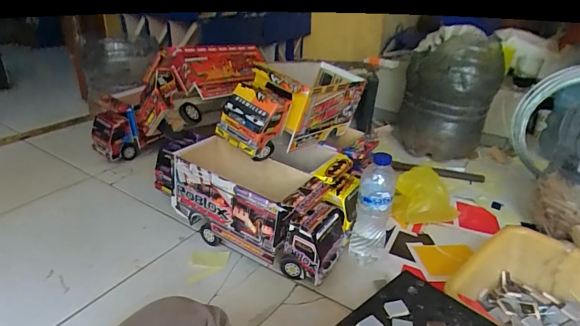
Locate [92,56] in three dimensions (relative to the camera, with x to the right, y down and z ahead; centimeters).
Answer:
(-58.4, -31.3, 111.0)

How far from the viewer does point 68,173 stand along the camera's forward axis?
101.1 centimetres

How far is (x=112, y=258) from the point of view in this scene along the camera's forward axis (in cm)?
74.6

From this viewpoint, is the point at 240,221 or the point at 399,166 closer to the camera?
the point at 240,221

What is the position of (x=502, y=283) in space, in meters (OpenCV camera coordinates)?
(0.370, 0.211, 0.680)

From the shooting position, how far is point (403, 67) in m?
1.437

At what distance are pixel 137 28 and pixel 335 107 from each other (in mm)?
769

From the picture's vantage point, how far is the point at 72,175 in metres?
0.994

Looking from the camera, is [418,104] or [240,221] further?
[418,104]

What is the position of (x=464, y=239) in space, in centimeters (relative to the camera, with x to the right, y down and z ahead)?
(40.0, 17.7, 89.0)

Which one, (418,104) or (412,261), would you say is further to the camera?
(418,104)

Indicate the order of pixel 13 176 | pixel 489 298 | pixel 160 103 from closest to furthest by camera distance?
pixel 489 298, pixel 160 103, pixel 13 176

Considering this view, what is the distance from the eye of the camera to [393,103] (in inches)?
64.32

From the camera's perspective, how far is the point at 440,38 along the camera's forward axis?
157.5 centimetres

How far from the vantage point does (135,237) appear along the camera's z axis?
2.660ft

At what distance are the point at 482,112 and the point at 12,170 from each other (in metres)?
1.355

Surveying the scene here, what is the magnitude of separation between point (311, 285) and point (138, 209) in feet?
1.501

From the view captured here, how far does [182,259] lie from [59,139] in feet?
2.289

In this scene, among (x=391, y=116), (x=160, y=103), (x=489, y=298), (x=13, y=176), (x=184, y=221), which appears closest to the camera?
(x=489, y=298)

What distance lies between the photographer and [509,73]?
4.202 feet

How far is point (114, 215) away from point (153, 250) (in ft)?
0.595

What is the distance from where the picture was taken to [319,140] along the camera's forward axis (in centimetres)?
83.6

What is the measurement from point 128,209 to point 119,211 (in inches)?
0.76
